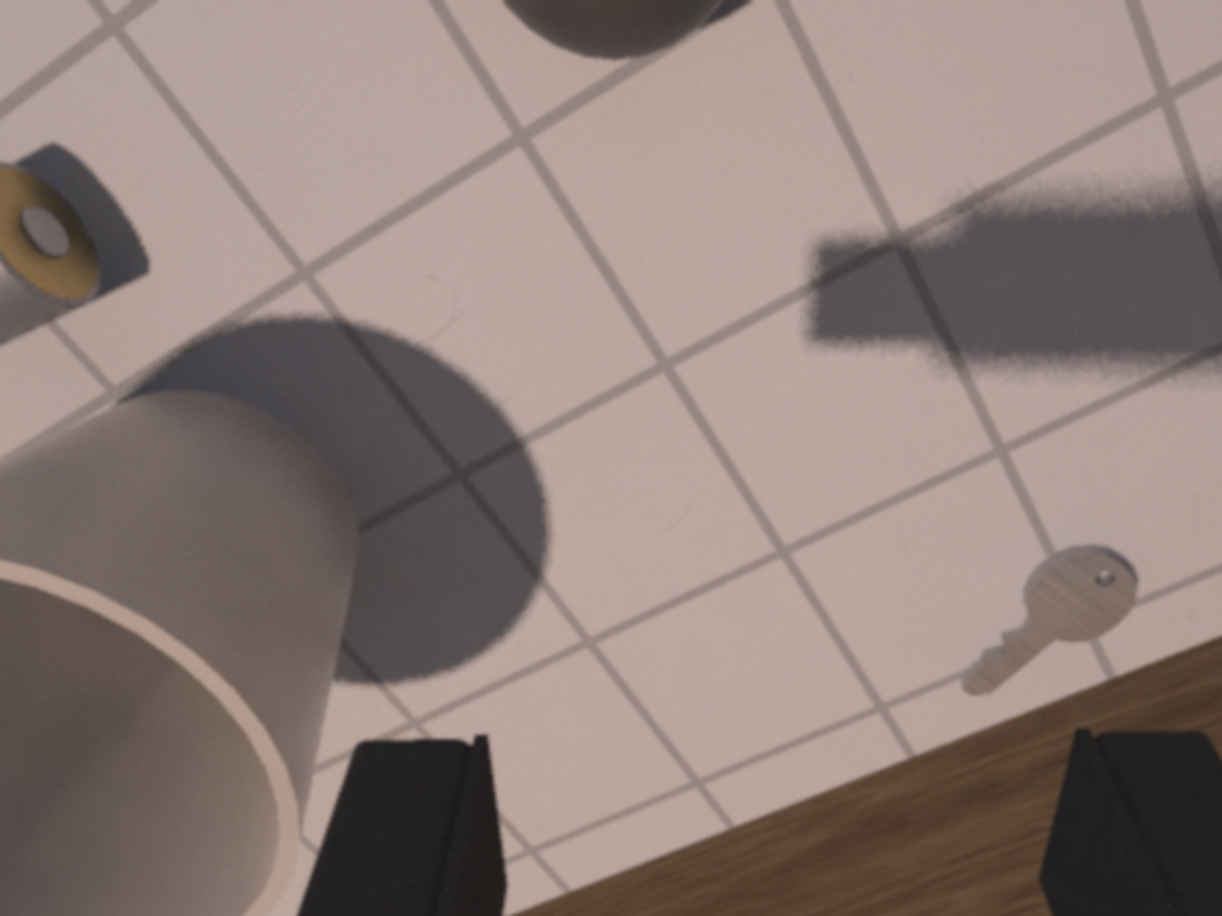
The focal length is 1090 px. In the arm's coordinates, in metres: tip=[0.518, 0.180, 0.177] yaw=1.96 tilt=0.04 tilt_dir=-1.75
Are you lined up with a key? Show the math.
Key: at (1058, 611)
Going straight down, the gripper lands at: (743, 317)
Error right in the image ≈ 0.069 m
Error up in the image ≈ -0.064 m
Image right, in the arm's axes = (cos(yaw), sin(yaw)) = (cos(1.96), sin(1.96)) = (-0.379, 0.925)
Image up, in the arm's axes = (-sin(yaw), cos(yaw)) = (-0.925, -0.379)
Move = error right · image right + error up · image up = 0.069 · (-0.379, 0.925) + (-0.064) · (-0.925, -0.379) = (0.033, 0.088) m
Goal = tip + move = (0.518, 0.180) + (0.033, 0.088) = (0.551, 0.268) m
Distance to move = √(0.033² + 0.088²) = 0.094 m
Lined up (within 0.02 m)? 0.094 ≥ 0.02, so no
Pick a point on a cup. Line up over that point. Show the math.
Cup: at (120, 724)
Going straight down, the gripper lands at: (743, 317)
Error right in the image ≈ -0.122 m
Error up in the image ≈ -0.074 m
Image right, in the arm's axes = (cos(yaw), sin(yaw)) = (cos(1.96), sin(1.96)) = (-0.379, 0.925)
Image up, in the arm's axes = (-sin(yaw), cos(yaw)) = (-0.925, -0.379)
Move = error right · image right + error up · image up = -0.122 · (-0.379, 0.925) + (-0.074) · (-0.925, -0.379) = (0.115, -0.085) m
Goal = tip + move = (0.518, 0.180) + (0.115, -0.085) = (0.633, 0.095) m
Distance to move = √(0.115² + (-0.085)²) = 0.143 m
Lined up already (within 0.02 m)? 0.143 ≥ 0.02, so no
